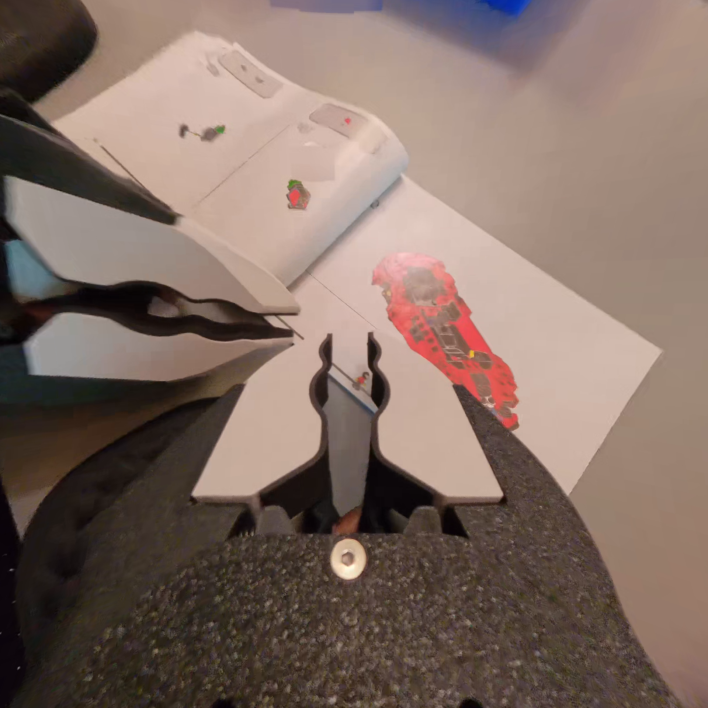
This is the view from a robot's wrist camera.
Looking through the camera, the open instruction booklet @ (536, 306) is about one hundred sixty-nine millimetres away.
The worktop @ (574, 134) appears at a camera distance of one hundred ninety-nine millimetres.
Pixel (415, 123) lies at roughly two hundred one millimetres from the camera.
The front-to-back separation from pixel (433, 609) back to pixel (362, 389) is one hundred thirteen millimetres.
